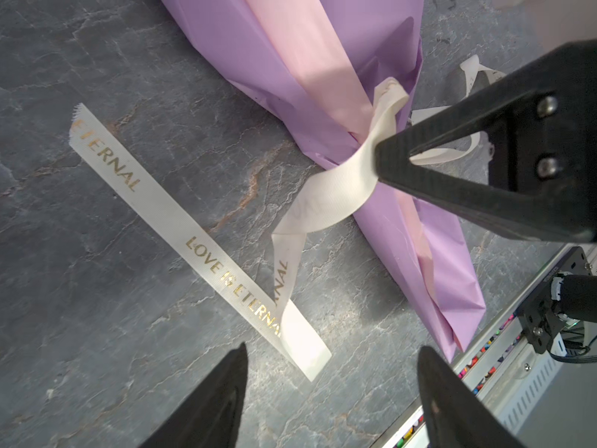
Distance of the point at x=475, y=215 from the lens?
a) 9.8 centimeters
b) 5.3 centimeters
a) 9.8 centimeters
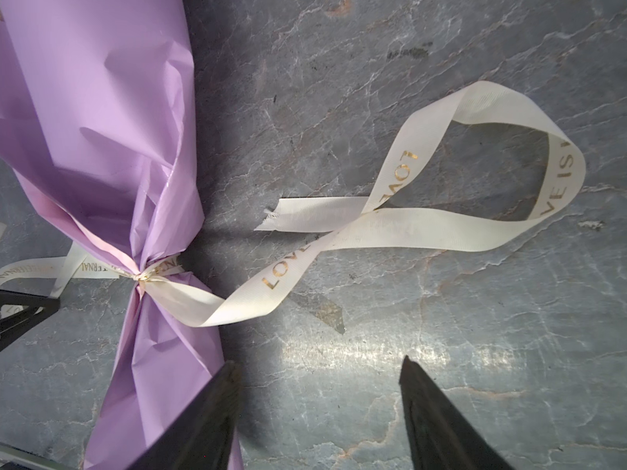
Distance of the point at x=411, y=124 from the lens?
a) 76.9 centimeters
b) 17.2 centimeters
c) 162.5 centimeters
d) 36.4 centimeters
b) 17.2 centimeters
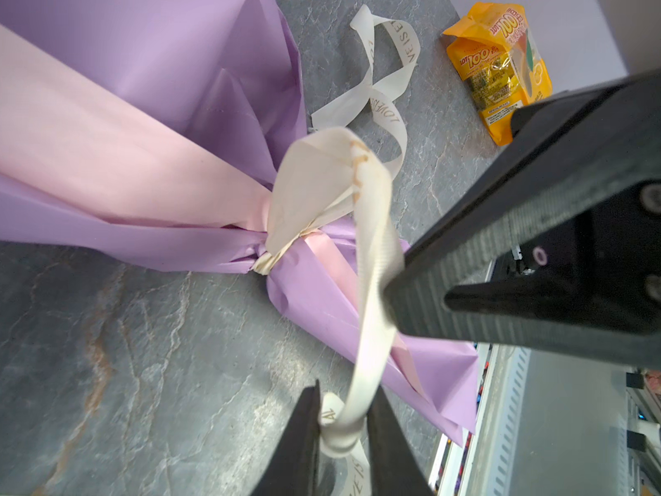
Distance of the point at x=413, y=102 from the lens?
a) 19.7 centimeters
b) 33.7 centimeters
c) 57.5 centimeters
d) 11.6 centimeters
b) 33.7 centimeters
